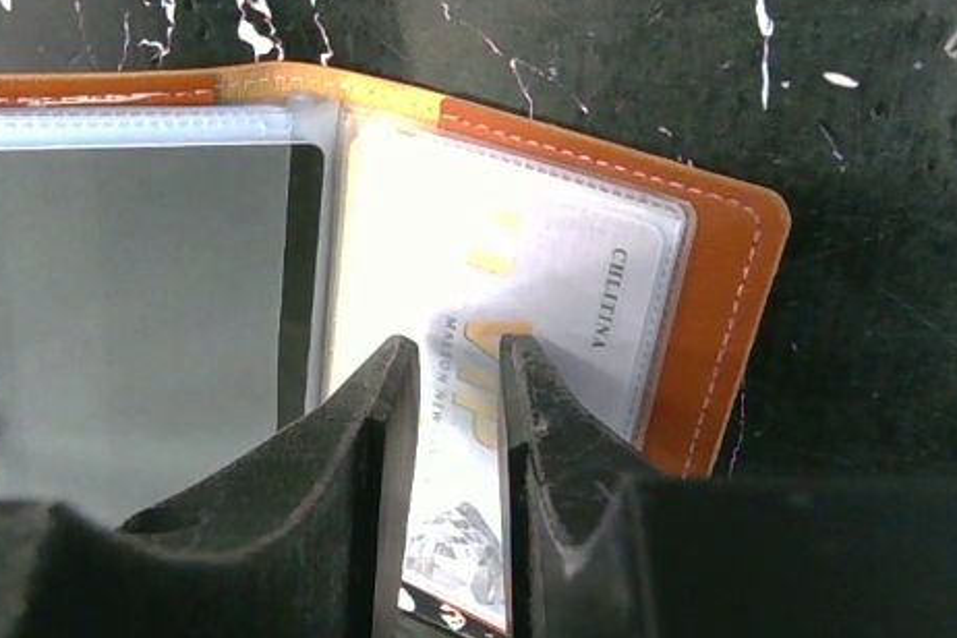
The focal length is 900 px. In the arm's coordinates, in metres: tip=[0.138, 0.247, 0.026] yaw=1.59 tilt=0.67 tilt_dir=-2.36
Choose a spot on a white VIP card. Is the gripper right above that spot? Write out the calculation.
White VIP card: at (496, 245)
Going straight down, the gripper lands at: (477, 335)
Error right in the picture ~ 0.003 m
Error up in the picture ~ 0.018 m
Picture right, in the arm's axes = (cos(yaw), sin(yaw)) = (cos(1.59), sin(1.59)) = (-0.019, 1.000)
Picture up, in the arm's axes = (-sin(yaw), cos(yaw)) = (-1.000, -0.019)
Move = error right * picture right + error up * picture up = 0.003 * (-0.019, 1.000) + 0.018 * (-1.000, -0.019) = (-0.018, 0.003) m
Target = tip + move = (0.138, 0.247) + (-0.018, 0.003) = (0.120, 0.250) m
Length of the move = sqrt((-0.018)**2 + 0.003**2) = 0.018 m
Lined up (within 0.02 m)? 0.018 < 0.02, so yes
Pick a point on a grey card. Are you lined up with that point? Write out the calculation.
Grey card: at (135, 249)
Going straight down, the gripper lands at: (477, 335)
Error right in the picture ~ -0.044 m
Error up in the picture ~ 0.020 m
Picture right, in the arm's axes = (cos(yaw), sin(yaw)) = (cos(1.59), sin(1.59)) = (-0.019, 1.000)
Picture up, in the arm's axes = (-sin(yaw), cos(yaw)) = (-1.000, -0.019)
Move = error right * picture right + error up * picture up = -0.044 * (-0.019, 1.000) + 0.020 * (-1.000, -0.019) = (-0.019, -0.044) m
Target = tip + move = (0.138, 0.247) + (-0.019, -0.044) = (0.119, 0.203) m
Length of the move = sqrt((-0.019)**2 + (-0.044)**2) = 0.048 m
Lined up (within 0.02 m)? 0.048 >= 0.02, so no
